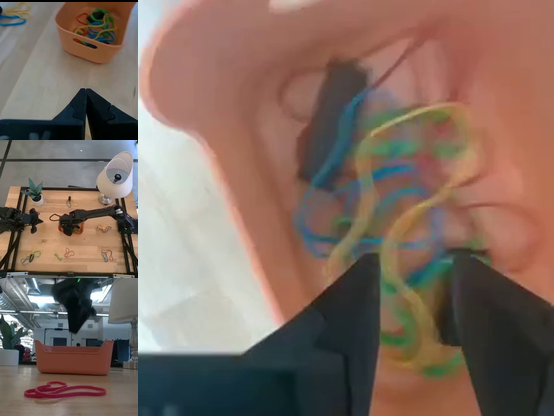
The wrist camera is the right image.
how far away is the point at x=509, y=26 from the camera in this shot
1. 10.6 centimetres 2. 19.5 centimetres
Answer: 2. 19.5 centimetres
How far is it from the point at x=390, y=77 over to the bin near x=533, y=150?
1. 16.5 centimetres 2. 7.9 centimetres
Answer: 2. 7.9 centimetres
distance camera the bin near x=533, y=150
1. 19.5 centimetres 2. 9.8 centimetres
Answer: 1. 19.5 centimetres
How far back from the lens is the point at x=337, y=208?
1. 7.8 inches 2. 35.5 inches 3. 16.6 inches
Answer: 1. 7.8 inches
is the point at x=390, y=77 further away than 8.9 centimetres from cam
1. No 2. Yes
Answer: 2. Yes
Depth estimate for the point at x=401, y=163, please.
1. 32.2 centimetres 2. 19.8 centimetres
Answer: 2. 19.8 centimetres
